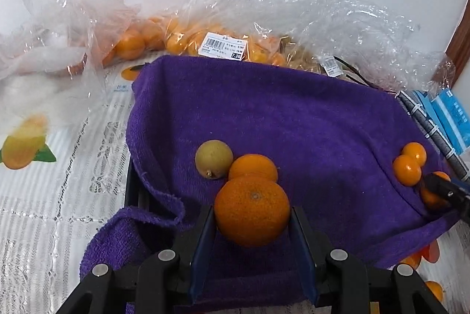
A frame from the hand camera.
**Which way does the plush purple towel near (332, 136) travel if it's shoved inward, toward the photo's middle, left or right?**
left

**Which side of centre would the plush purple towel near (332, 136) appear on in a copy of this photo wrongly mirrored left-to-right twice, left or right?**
right

